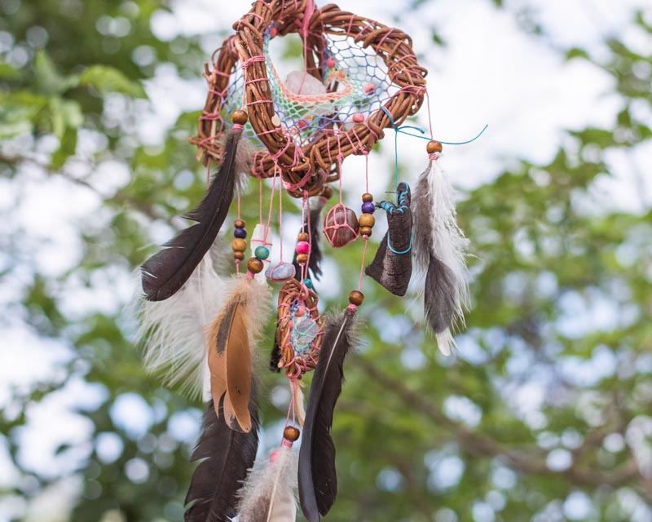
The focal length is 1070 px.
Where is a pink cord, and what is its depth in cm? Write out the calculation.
Location: (280, 223)
Edge pixels: (280, 190), (281, 262)
Size in the image = √((281 − 280)² + (262 − 190)²) = 72 px
Physical size ≈ 4.4 cm
Depth = focal length × physical size / size in the image = 1070 × 4.4 / 72 = 65.4 cm
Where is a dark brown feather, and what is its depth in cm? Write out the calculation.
Location: (193, 236)
Edge pixels: (152, 300), (240, 130)
Size in the image = √((240 − 152)² + (300 − 130)²) = 191 px
Physical size ≈ 11.5 cm
Depth = focal length × physical size / size in the image = 1070 × 11.5 / 191 = 64.4 cm
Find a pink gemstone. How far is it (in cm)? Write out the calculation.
Location: (341, 226)
Edge pixels: (340, 247), (341, 203)
Size in the image = √((341 − 340)² + (247 − 203)²) = 44 px
Physical size ≈ 2.7 cm
Depth = focal length × physical size / size in the image = 1070 × 2.7 / 44 = 65.7 cm
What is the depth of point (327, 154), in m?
0.644
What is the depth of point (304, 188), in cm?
66.1
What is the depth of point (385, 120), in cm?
63.9
